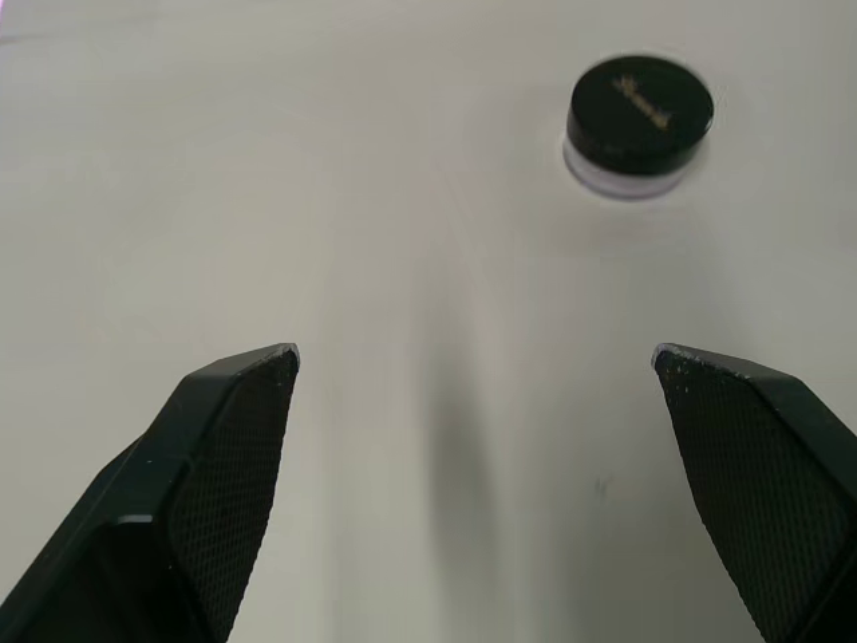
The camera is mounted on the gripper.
| the black-lidded compact width, estimated | 46 millimeters |
